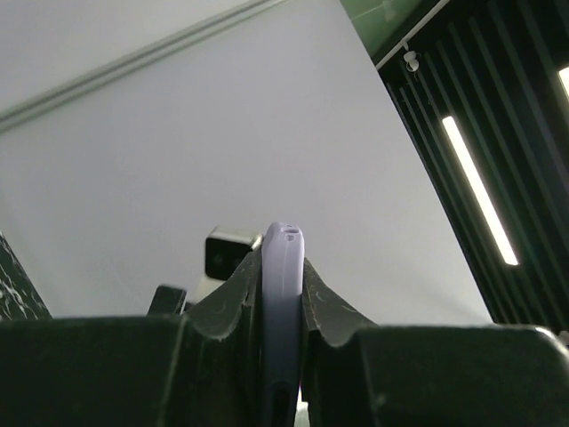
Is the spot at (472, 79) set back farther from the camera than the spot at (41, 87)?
Yes.
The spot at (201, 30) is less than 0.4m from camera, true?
No.
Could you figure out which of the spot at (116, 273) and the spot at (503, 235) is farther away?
The spot at (503, 235).
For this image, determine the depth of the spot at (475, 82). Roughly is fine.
About 2.0m.
